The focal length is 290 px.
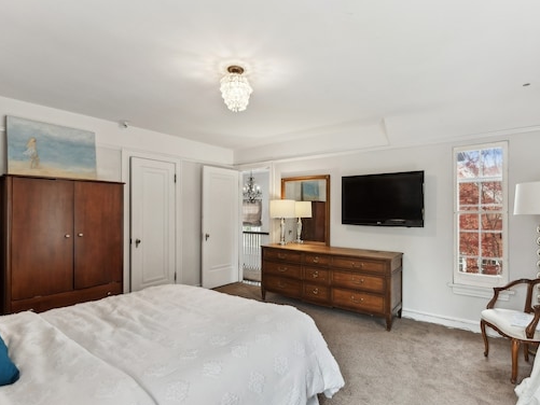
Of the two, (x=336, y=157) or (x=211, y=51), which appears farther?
(x=336, y=157)

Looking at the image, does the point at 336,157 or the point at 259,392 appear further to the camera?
the point at 336,157

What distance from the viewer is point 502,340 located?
2.87 metres

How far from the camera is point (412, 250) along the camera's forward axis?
359cm

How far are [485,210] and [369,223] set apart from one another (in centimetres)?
132

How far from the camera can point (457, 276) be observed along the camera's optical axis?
327 cm

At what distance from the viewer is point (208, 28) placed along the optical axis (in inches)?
74.0

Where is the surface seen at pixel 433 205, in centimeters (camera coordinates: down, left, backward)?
(4, -201, -344)

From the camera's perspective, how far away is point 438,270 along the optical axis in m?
3.39

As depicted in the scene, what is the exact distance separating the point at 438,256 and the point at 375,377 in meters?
1.76

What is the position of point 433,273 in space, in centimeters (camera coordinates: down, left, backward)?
(87, -201, -342)

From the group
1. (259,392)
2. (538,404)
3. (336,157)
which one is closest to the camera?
(259,392)

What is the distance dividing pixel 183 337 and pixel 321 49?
6.75 ft

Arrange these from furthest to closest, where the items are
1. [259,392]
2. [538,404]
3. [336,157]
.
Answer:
[336,157]
[538,404]
[259,392]

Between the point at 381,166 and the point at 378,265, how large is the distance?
1.37m

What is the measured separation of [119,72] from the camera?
2552mm

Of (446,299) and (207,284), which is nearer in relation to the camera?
(446,299)

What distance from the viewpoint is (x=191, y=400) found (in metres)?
1.21

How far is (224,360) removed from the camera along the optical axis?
1427mm

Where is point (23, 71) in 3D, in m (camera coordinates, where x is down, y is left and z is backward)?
(-1.08, 2.02, -2.59)

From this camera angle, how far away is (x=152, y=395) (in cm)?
118

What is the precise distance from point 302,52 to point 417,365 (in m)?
2.78

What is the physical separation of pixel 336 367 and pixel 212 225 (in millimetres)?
3514
